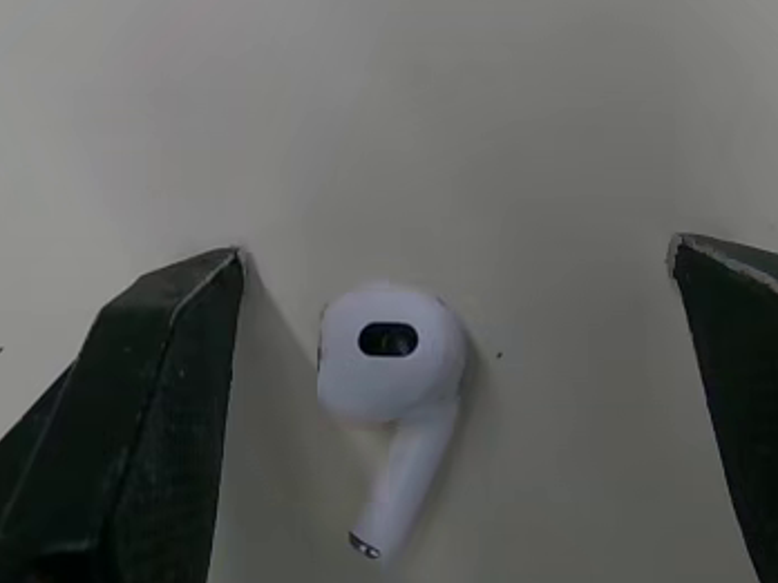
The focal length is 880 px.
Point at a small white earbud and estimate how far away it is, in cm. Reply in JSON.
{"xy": [390, 369], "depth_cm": 10.3}
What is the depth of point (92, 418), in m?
0.066
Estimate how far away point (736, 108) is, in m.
0.112
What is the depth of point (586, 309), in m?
0.109
